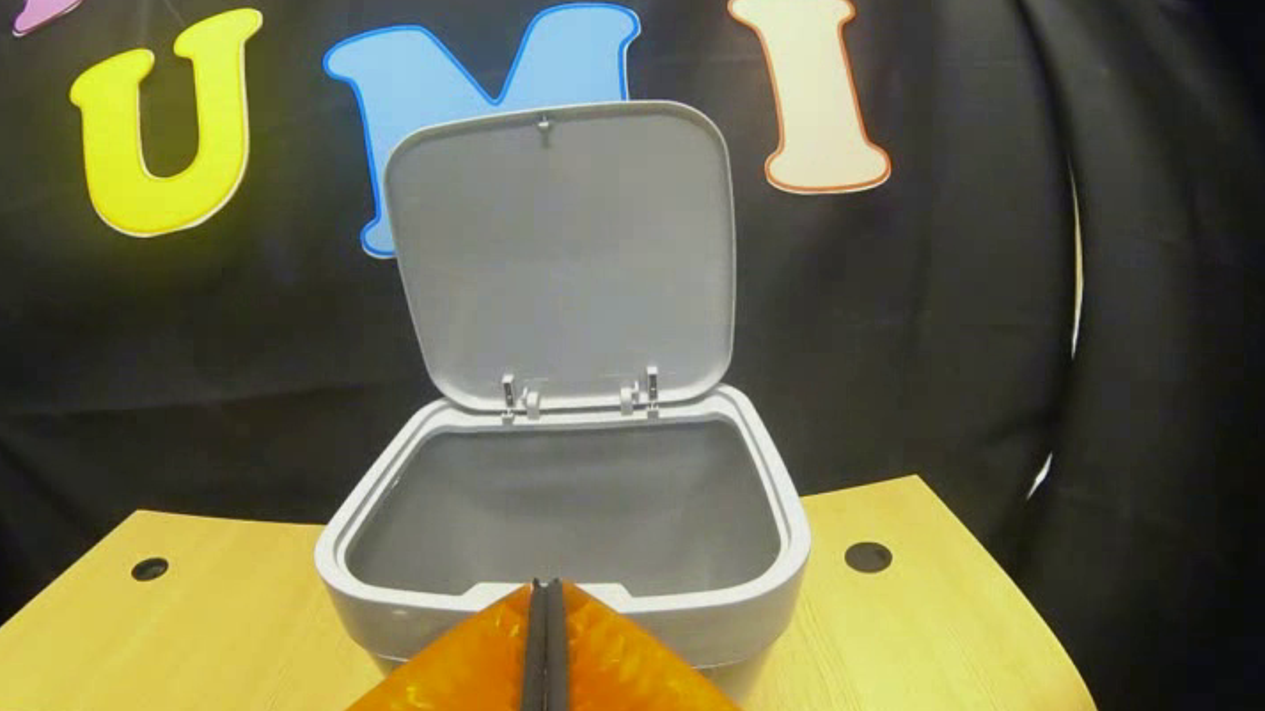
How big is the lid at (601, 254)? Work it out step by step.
Actual span ≈ 20.3 cm
Edge pixels: (399, 269), (733, 245)
Apparent span = √((733 − 399)² + (269 − 245)²) = 335 px
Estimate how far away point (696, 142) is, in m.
0.293
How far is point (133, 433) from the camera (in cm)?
63.8
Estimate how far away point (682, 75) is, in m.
0.544
